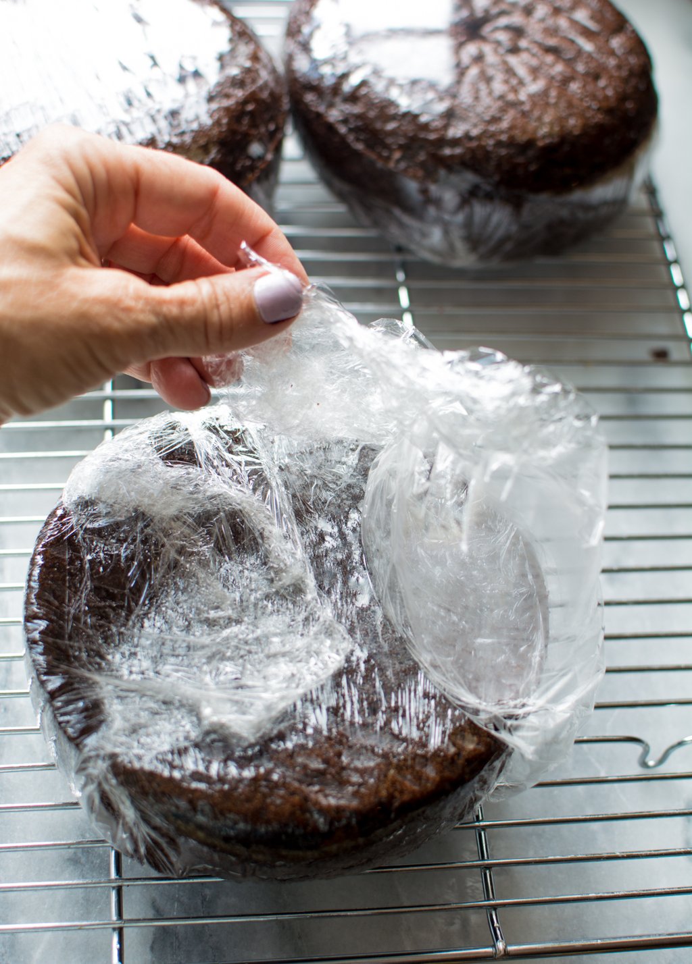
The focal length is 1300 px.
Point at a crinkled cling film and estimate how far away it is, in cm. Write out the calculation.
Pixel: (320, 601)
Edges: (69, 775), (590, 414)
Size in pixels = √((590 − 69)² + (775 − 414)²) = 634 px
Physical size ≈ 19.0 cm
Depth = focal length × physical size / size in pixels = 1300 × 19.0 / 634 = 39.0 cm
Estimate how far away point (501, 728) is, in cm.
38.3
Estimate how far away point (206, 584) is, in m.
0.397
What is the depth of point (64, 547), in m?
0.399
